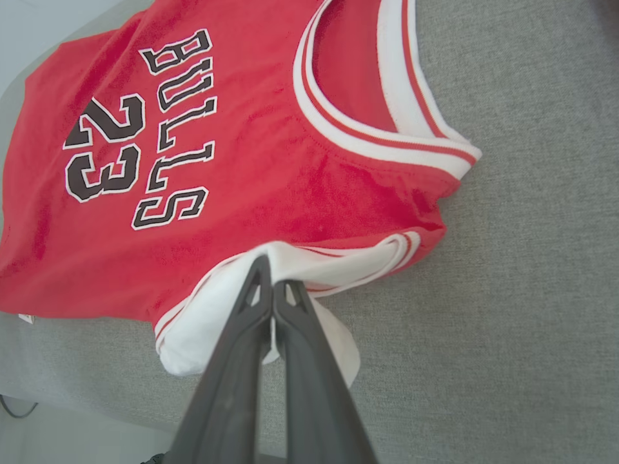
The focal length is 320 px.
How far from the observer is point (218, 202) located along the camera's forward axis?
0.199 metres

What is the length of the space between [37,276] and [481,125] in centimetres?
35.0

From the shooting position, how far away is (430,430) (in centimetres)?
15.6

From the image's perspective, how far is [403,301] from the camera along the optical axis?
0.159 m

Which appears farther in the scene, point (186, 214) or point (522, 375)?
point (186, 214)

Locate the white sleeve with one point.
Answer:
(194,336)

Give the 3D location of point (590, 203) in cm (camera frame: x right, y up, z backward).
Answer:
(11.8, 1.2, -13.9)

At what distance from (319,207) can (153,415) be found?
7.57 inches

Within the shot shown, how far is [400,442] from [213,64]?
255 millimetres

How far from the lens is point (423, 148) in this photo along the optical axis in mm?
148

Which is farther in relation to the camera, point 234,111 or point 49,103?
point 49,103

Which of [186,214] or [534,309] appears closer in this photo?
[534,309]

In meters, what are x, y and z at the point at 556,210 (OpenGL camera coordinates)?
(0.107, 0.009, -0.143)

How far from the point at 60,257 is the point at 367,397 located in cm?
26.8

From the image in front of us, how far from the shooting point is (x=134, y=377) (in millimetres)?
221

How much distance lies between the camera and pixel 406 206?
152mm

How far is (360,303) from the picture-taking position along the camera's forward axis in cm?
16.6

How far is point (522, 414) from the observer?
0.467 ft
